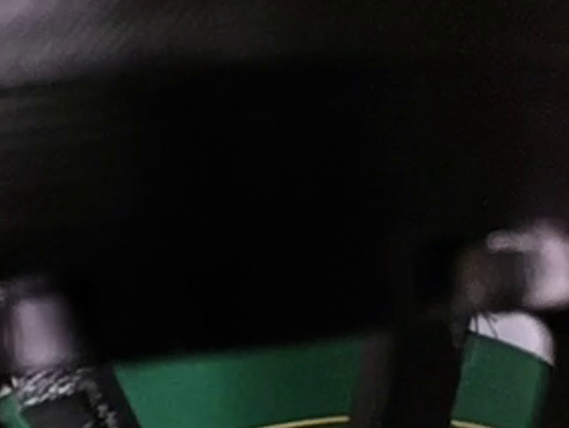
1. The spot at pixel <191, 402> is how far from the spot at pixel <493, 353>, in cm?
Roughly 11.8 centimeters.
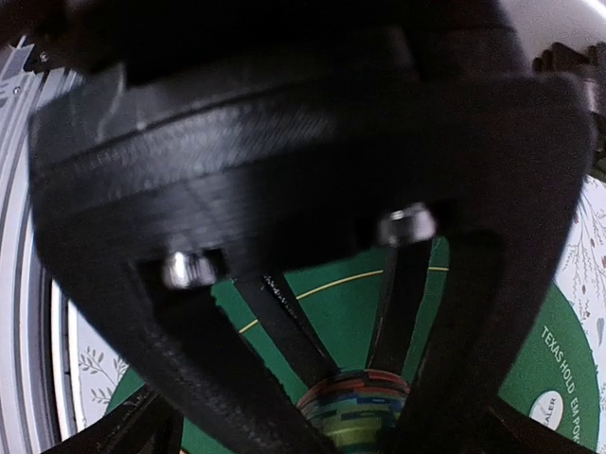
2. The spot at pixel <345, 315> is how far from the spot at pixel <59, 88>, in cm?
Roughly 33.6 centimeters.
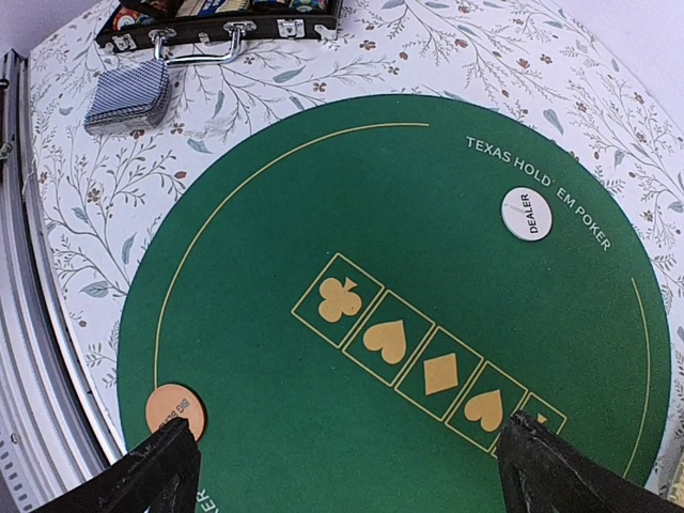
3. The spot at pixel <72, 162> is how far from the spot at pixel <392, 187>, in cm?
Roughly 32.5 centimeters.
